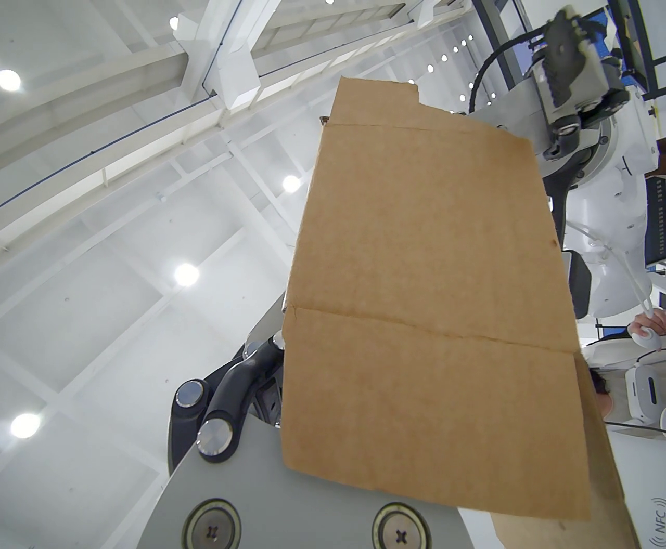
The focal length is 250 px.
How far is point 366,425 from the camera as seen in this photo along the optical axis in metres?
0.067

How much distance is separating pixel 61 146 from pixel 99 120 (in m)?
0.560

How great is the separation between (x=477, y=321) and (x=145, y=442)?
423.7cm

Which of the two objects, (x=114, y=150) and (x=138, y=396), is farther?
(x=138, y=396)

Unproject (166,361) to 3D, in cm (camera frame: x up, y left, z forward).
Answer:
(-116.9, 202.4, 315.5)

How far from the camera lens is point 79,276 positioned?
9.238ft

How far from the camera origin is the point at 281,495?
0.061 meters

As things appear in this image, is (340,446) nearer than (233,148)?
Yes

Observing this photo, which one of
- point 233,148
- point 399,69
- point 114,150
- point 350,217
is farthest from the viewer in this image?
point 399,69

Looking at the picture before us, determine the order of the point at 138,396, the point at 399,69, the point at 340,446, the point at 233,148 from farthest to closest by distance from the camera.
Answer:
the point at 399,69, the point at 233,148, the point at 138,396, the point at 340,446

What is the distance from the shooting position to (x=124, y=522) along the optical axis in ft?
9.141

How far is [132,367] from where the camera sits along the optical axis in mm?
2993

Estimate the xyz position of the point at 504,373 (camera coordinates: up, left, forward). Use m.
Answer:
(-0.030, -0.053, 0.071)

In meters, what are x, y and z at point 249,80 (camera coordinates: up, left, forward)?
(2.456, 0.987, 3.143)

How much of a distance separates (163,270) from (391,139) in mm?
3792

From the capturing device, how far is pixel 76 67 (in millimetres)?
2663

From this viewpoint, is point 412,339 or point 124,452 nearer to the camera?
point 412,339

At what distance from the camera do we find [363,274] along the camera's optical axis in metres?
0.084

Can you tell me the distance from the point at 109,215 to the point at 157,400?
2382mm

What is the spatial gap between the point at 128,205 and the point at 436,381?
403.7 cm

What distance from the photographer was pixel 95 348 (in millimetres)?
2845

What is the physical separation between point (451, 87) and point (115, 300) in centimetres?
829.8

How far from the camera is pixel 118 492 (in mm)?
2782
